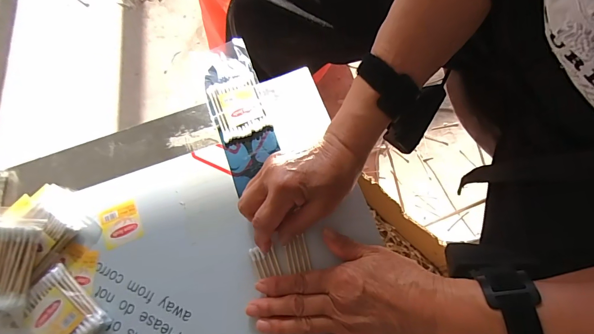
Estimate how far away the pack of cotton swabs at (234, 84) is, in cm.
39.4
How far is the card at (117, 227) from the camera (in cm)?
34.5
